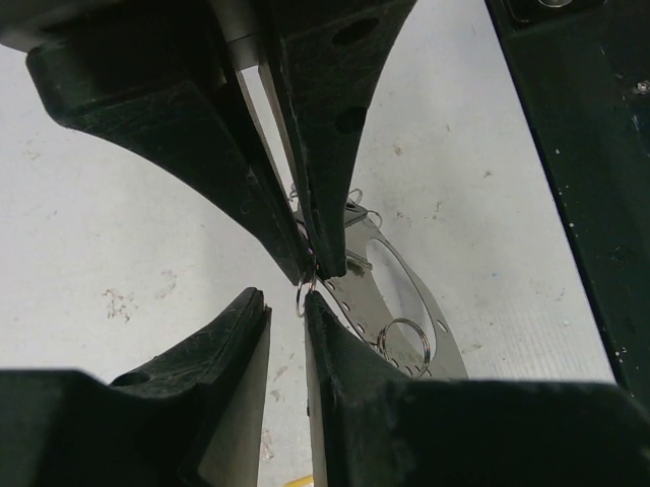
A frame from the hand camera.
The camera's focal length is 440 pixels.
What's the depth to the spot at 101,271?
A) 37.5 cm
B) 81.9 cm
=> A
Which one is deeper in the image, the spot at 53,305 or the spot at 236,28?
A) the spot at 236,28
B) the spot at 53,305
=> B
How far off is the spot at 614,96 from whoever took this picture?
A) 33.3 cm
B) 54.7 cm
C) 20.2 cm
=> A
the depth at the spot at 199,228?
A) 52.2 cm
B) 36.9 cm
C) 26.1 cm
=> B
How far away from the viewer does the spot at 173,97 sit?
A) 2.4 cm
B) 6.8 cm
C) 11.5 cm
D) 4.0 cm
=> B
What's the camera depth reading for the spot at 644,275?
A) 29.1 cm
B) 20.7 cm
=> A
